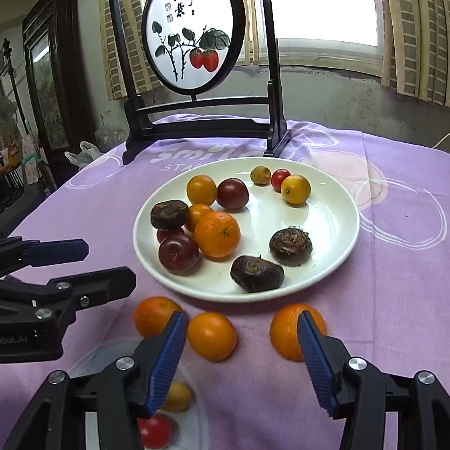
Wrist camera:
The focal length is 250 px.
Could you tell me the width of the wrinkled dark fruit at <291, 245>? 3.9 cm.
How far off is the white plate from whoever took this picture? 28.2 cm.
